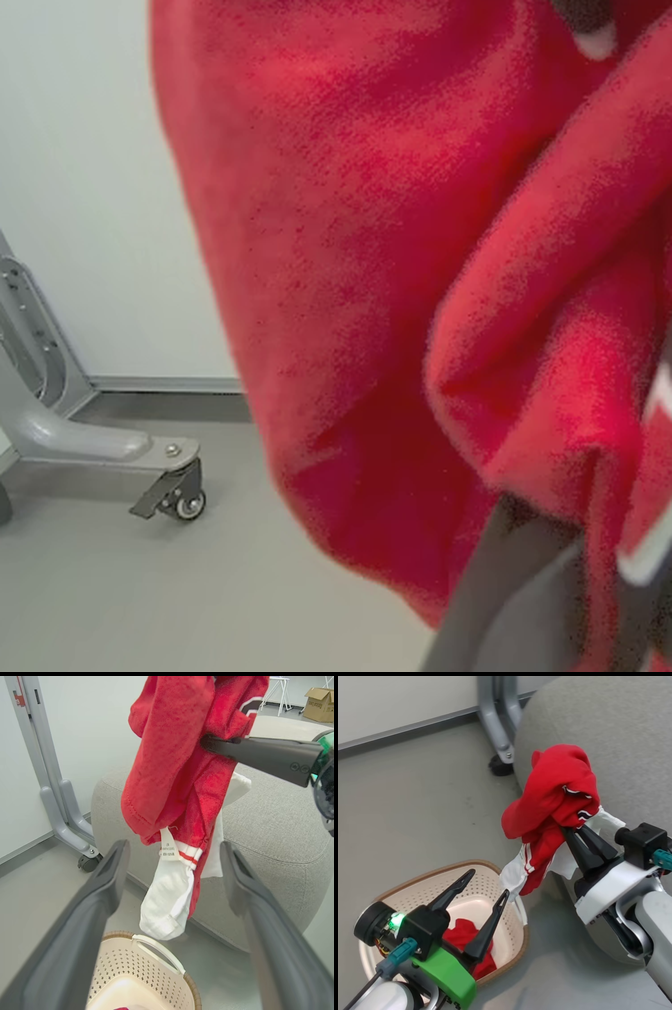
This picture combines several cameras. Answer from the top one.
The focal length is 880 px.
<question>Who's farther from the camera here, the point at (15, 669) or the point at (624, 546)?
(A) the point at (15, 669) (B) the point at (624, 546)</question>
<answer>A</answer>
<question>Who's farther from the camera here, the point at (555, 658) or the point at (189, 311)?
(A) the point at (189, 311) (B) the point at (555, 658)</question>
<answer>A</answer>
<question>Work out how far the point at (97, 226) is from the camera's viewpoint.
(A) 101.9 centimeters (B) 981.5 centimeters (C) 461.2 centimeters (D) 216.7 centimeters</question>
<answer>A</answer>
<question>depth of the point at (269, 551)
(A) 51.0 centimeters (B) 15.8 centimeters (C) 28.4 centimeters (D) 91.7 centimeters</question>
<answer>D</answer>
<question>Give me the range from the camera to the point at (51, 167).
(A) 212.0 centimeters (B) 99.8 centimeters</question>
<answer>B</answer>
<question>What distance separates the point at (555, 658) from the point at (15, 669)?
(A) 229.3 centimeters (B) 92.2 centimeters (C) 58.5 centimeters (D) 145.4 centimeters</question>
<answer>B</answer>
